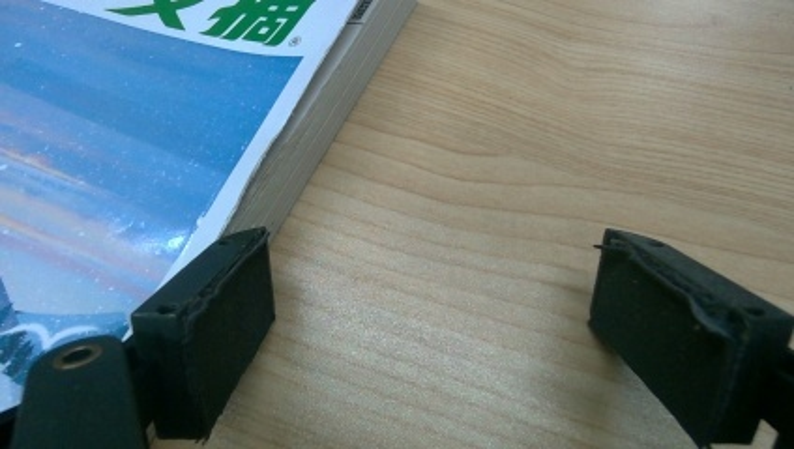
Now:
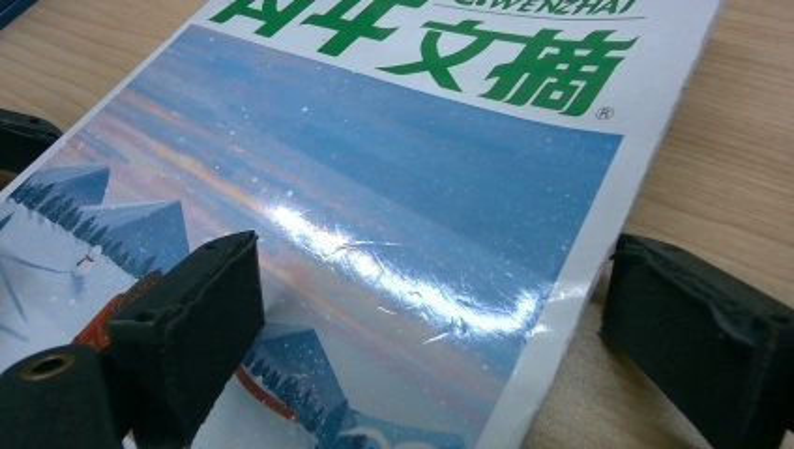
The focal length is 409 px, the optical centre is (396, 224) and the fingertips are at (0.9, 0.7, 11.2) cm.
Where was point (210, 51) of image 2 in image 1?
out of view
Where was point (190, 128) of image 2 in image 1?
out of view
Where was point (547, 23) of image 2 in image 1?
out of view
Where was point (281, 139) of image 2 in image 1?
out of view
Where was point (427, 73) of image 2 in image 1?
[156, 15]
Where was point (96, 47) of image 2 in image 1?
out of view
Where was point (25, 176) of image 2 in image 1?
out of view
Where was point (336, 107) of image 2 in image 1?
[55, 43]
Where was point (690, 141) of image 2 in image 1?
[395, 79]
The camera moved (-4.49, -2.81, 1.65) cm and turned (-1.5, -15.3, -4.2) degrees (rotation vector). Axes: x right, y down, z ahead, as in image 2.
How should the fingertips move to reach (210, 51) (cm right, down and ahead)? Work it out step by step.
Same point in image 1: out of view, so can't triangulate
Depth by eye ≈ 15.8 cm
Right of the camera = (x − centre x) × depth / focal length = (210 − 396) × 15.8 / 409 = -7.2 cm
Down from the camera = (y − centre y) × depth / focal length = (51 − 224) × 15.8 / 409 = -6.7 cm
Offset = (right, down, depth) − fingertips = (-7.2, -6.7, 15.8) − (0.9, 0.7, 11.2) = (-8.1, -7.4, 4.6) cm
If I closed now, would that point be between the fingertips? no
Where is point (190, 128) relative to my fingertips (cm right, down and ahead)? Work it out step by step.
Same point in image 1: out of view, so can't triangulate
Depth by eye ≈ 13.9 cm
Right of the camera = (x − centre x) × depth / focal length = (190 − 396) × 13.9 / 409 = -7.0 cm
Down from the camera = (y − centre y) × depth / focal length = (128 − 224) × 13.9 / 409 = -3.3 cm
Offset = (right, down, depth) − fingertips = (-7.0, -3.3, 13.9) − (0.9, 0.7, 11.2) = (-7.9, -4.0, 2.7) cm
If I closed now, would that point be between the fingertips? no
